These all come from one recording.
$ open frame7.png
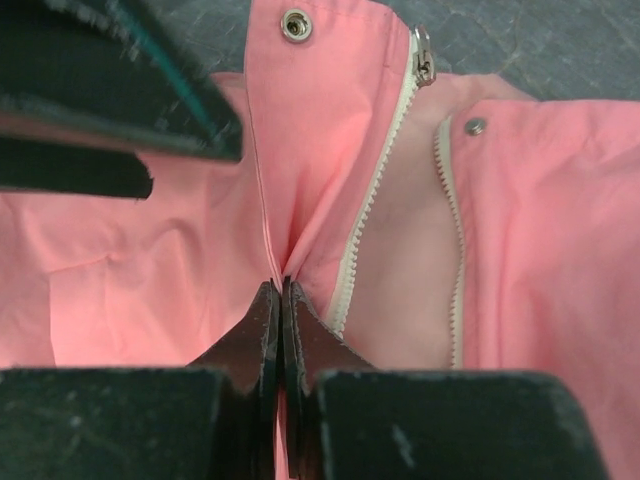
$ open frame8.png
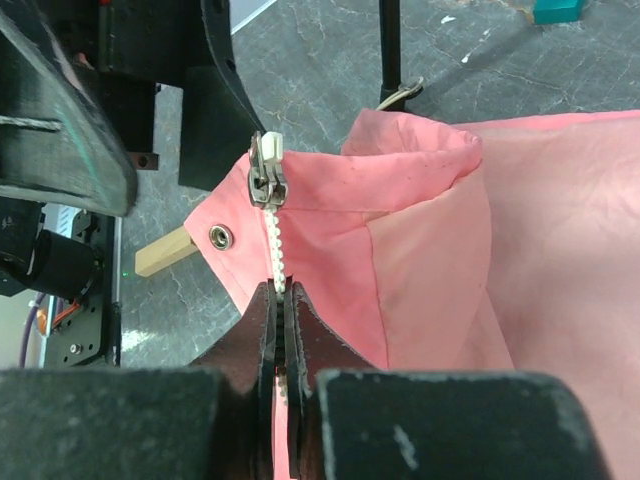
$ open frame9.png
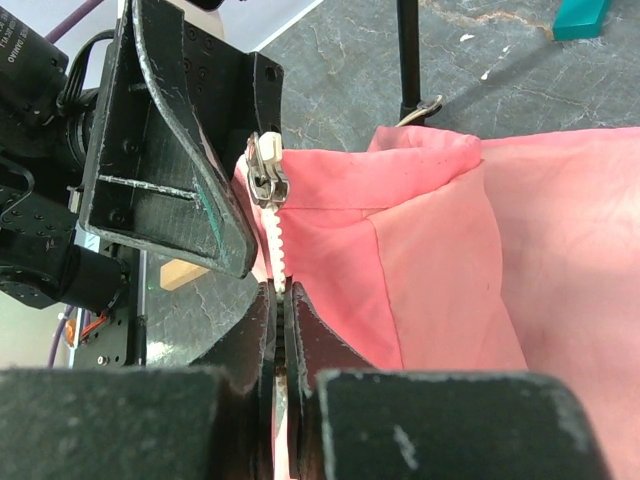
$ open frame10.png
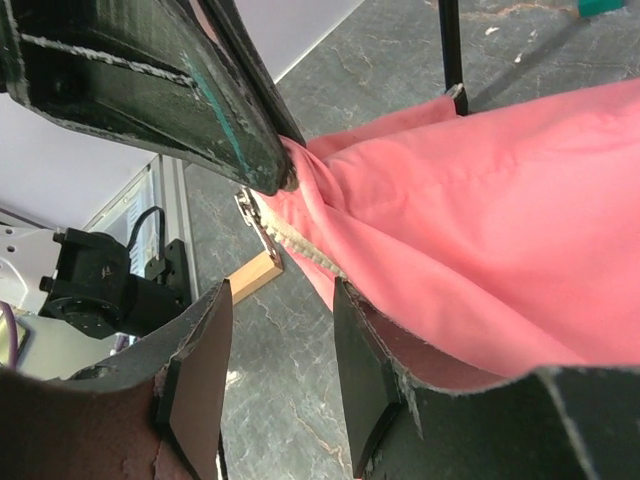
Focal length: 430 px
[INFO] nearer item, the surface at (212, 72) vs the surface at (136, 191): The surface at (212, 72).
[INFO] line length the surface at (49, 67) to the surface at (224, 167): 5.8 cm.
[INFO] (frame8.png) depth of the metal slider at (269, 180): 12.9 cm.
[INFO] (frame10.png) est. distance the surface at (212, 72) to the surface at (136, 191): 62.6 cm.
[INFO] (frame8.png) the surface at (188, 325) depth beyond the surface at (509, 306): 13.0 cm.
